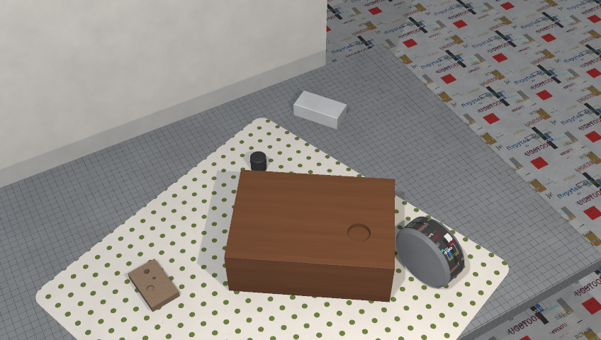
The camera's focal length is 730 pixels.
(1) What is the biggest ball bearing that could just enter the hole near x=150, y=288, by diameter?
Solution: About 10 mm
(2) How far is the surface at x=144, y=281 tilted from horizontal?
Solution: About 0 degrees
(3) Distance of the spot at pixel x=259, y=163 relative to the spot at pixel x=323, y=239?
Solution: About 194 mm
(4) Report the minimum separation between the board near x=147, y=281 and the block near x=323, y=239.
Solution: About 60 mm
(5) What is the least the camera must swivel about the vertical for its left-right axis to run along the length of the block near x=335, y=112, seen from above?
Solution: About 26 degrees
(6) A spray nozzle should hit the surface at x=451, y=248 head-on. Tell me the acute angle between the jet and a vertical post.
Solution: About 40 degrees
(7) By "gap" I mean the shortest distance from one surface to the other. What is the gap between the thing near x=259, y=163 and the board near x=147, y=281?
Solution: About 194 mm
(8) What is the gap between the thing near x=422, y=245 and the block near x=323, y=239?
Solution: About 4 mm
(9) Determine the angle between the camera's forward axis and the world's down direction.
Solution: About 42 degrees
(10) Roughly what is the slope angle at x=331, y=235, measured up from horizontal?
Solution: About 0 degrees
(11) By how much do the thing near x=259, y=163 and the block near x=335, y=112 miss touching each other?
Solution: About 108 mm
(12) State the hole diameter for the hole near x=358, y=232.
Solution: About 28 mm
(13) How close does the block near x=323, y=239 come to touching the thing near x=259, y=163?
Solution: About 57 mm
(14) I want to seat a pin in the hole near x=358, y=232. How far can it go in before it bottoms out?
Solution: About 7 mm
